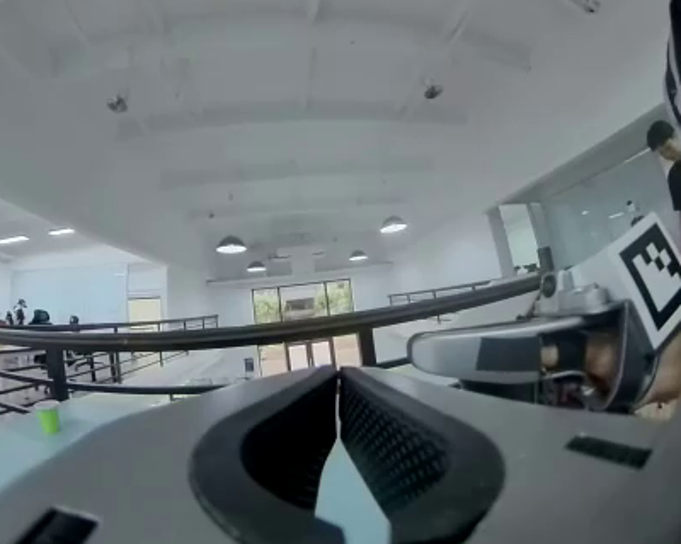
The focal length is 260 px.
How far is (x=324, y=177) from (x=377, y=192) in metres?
1.582

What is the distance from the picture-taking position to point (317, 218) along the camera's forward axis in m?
6.789

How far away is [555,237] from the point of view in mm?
4819

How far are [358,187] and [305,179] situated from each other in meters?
1.343

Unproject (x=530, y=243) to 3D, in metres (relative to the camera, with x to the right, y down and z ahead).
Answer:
(4.097, -0.522, 4.858)

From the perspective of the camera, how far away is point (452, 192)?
16.820 ft

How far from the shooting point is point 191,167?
13.570 ft

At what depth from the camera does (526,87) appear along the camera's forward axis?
8.738 feet

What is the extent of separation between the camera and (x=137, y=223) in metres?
3.653

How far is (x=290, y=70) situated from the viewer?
8.511ft

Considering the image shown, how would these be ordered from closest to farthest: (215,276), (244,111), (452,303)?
(452,303), (244,111), (215,276)

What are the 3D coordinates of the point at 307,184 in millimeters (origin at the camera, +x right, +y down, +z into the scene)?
(-716, -1881, 5315)

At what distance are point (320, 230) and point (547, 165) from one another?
5634 mm

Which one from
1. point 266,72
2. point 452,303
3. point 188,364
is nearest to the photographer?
point 452,303

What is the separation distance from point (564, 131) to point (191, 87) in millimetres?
4901

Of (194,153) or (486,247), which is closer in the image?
(194,153)

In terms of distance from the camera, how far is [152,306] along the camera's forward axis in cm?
492.2

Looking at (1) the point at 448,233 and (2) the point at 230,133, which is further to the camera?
(1) the point at 448,233

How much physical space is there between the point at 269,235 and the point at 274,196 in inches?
66.48

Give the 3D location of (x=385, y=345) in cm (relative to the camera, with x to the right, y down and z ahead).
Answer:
(148.4, 246.6, 844.8)

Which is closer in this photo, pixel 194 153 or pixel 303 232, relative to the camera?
pixel 194 153

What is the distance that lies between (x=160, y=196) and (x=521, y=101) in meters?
6.490

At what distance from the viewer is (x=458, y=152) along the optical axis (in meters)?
4.517
